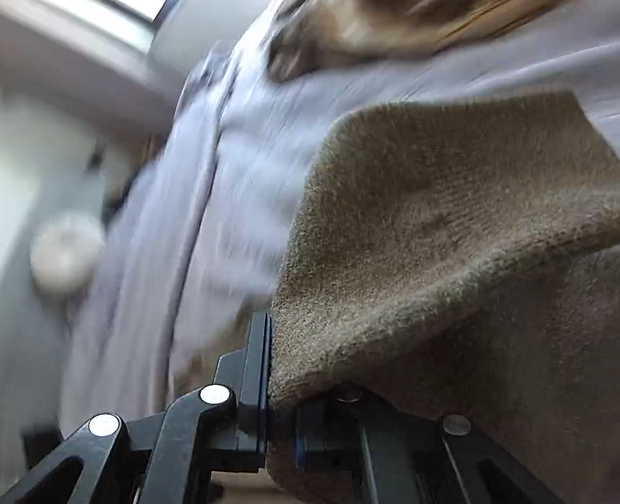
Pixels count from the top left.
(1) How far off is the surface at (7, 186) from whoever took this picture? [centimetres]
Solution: Roughly 142.3 centimetres from the viewpoint.
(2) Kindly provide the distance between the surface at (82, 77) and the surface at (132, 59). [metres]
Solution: Somewhere around 0.312 metres.
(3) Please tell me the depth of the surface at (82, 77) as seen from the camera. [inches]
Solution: 60.2 inches, roughly.
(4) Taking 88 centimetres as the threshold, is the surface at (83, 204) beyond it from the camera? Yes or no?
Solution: Yes.
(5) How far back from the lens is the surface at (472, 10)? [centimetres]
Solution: The camera is 25.9 centimetres from the surface at (472, 10).
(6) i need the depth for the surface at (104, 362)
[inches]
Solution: Its depth is about 31.9 inches.
